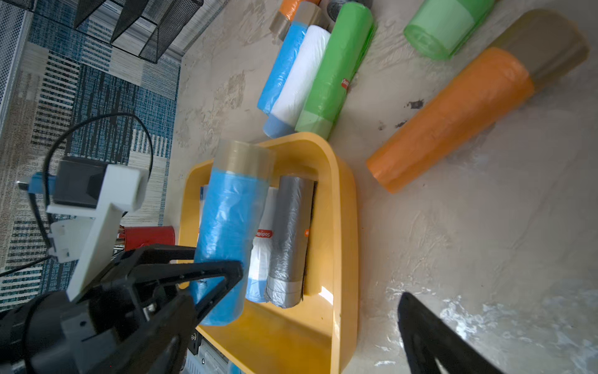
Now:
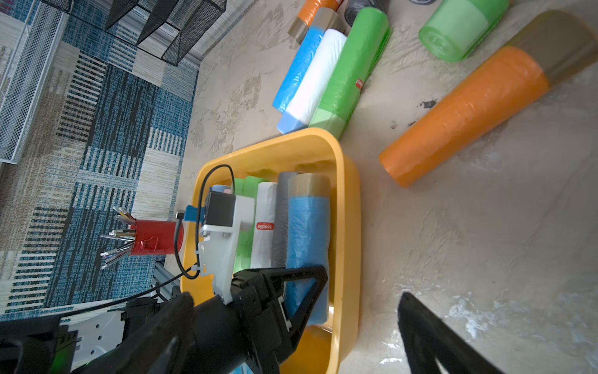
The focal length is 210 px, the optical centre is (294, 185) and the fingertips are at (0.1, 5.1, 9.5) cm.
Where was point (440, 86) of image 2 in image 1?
[427, 85]
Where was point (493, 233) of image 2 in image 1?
[481, 237]
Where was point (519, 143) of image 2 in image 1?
[506, 145]
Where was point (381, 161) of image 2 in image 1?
[369, 167]
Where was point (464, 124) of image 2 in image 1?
[451, 128]
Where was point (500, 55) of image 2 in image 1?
[485, 57]
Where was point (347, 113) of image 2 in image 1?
[334, 114]
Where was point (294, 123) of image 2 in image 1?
[280, 126]
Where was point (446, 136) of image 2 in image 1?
[433, 139]
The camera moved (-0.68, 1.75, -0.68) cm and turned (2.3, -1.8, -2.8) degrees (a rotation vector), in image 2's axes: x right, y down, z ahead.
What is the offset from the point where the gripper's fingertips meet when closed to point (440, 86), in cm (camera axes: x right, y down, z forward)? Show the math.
Same point in image 1: (427, 85)
Lens distortion: small
Without the rotation = (427, 85) rotated by (-2.3, 1.8, 2.8) degrees = (439, 100)
Disparity in y = 100 - 86 = 14 px
Pixels from centre = 100 - 185 = -85 px
Depth = (focal length * move down - pixels from centre * move ahead) / disparity = (210 * 1.75 - (-85) * (-0.68)) / 14 = (367.5 - 57.8) / 14 = 309.7 / 14 = 22.1 cm
Right of the camera ~ 15.4 cm
Down from the camera ~ -9.8 cm
Offset = (right, down, depth) - fingertips = (15.4, -9.8, 22.1) - (0.1, 5.1, 9.5) = (15.3, -14.9, 12.6) cm
Would closing now pinch that exact spot? no
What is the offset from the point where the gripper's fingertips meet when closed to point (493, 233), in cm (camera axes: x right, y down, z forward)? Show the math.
Same point in image 1: (481, 237)
Lens distortion: small
Without the rotation = (481, 237) rotated by (-2.3, 1.8, 2.8) degrees = (492, 257)
Disparity in y = 257 - 233 = 24 px
Pixels from centre = 257 - 185 = 72 px
Depth = (focal length * move down - pixels from centre * move ahead) / disparity = (210 * 1.75 - 72 * (-0.68)) / 24 = (367.5 - (-48.96)) / 24 = 416.46 / 24 = 17.4 cm
Right of the camera ~ 16.6 cm
Down from the camera ~ 3.7 cm
Offset = (right, down, depth) - fingertips = (16.6, 3.7, 17.4) - (0.1, 5.1, 9.5) = (16.5, -1.4, 7.9) cm
Would closing now pinch that exact spot? no
